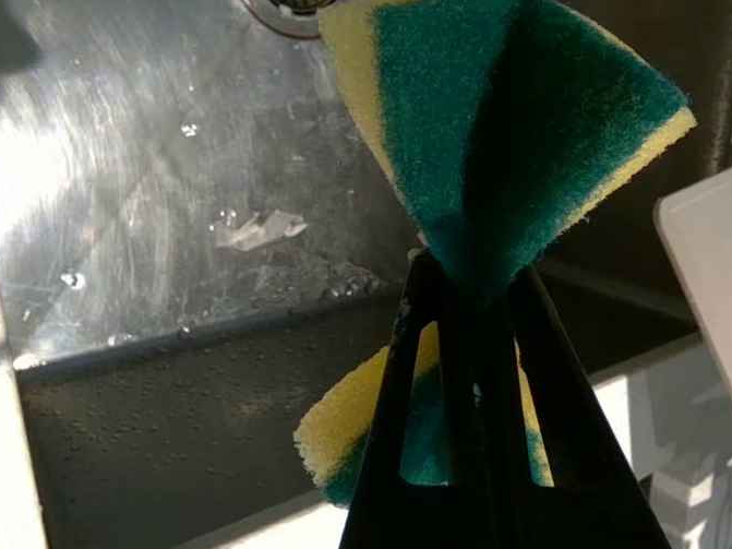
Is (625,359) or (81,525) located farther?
(625,359)

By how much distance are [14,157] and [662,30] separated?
47.3 centimetres

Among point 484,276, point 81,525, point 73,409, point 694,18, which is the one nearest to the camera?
point 484,276

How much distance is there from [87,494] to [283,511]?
98mm

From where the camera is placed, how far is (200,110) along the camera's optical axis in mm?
497

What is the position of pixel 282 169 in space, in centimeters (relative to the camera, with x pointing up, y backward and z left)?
(7.8, -54.2, 6.2)

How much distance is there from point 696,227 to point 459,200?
1.193 ft

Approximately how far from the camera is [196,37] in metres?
0.485

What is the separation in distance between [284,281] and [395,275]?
0.110 m

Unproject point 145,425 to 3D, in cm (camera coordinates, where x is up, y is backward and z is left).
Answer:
(-8.7, -41.9, 12.7)

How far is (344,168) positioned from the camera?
1.887 feet

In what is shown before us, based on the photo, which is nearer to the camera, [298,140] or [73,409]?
[73,409]

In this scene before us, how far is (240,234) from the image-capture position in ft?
1.744

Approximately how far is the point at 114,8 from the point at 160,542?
1.039ft

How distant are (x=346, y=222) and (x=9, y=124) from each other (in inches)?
9.83

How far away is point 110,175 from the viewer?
46.9 cm

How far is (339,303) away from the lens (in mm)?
592

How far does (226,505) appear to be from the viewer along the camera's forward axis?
34.9cm

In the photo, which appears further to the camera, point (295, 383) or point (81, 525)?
point (295, 383)

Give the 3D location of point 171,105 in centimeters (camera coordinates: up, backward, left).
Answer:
(11.2, -48.5, 12.8)

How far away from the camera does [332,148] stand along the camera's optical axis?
56.5 centimetres

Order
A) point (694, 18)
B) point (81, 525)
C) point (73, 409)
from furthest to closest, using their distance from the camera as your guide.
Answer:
1. point (694, 18)
2. point (73, 409)
3. point (81, 525)

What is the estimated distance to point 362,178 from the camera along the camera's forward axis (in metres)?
0.587
